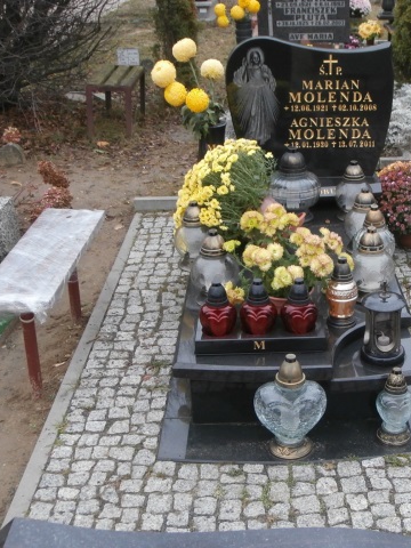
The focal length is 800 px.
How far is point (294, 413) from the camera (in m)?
2.413
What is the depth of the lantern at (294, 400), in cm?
248.3
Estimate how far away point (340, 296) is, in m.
2.708
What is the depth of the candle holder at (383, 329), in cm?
265.2
